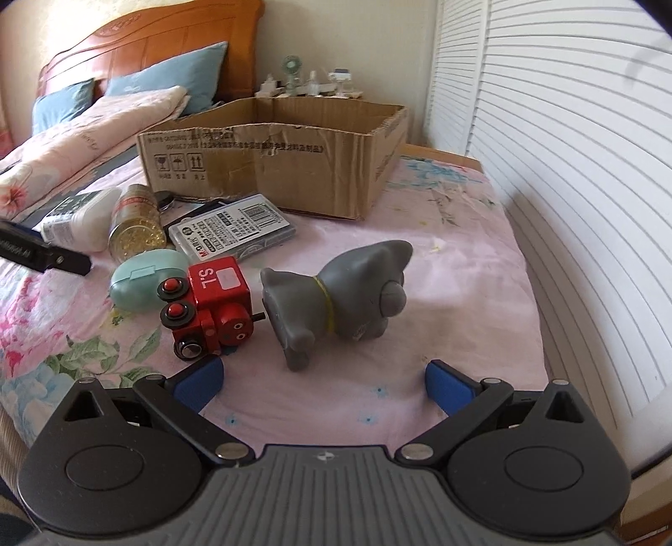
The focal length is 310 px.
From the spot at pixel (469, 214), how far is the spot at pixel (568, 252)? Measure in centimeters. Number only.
18.2
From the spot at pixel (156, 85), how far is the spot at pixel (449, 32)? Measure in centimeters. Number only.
123.9
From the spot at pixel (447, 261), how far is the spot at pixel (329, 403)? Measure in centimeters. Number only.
13.8
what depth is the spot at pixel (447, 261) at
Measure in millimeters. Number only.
215
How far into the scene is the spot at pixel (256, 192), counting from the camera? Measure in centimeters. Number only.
26.0
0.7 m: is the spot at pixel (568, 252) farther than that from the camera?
No.
